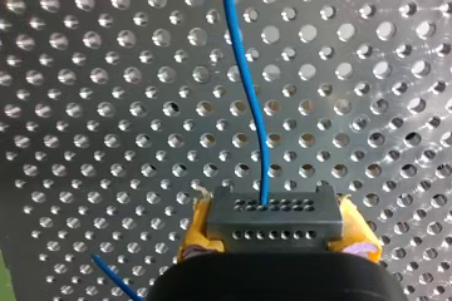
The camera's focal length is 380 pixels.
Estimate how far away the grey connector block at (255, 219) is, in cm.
11.7
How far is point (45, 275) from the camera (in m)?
0.284
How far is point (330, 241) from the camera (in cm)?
11.9
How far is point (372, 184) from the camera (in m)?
0.233
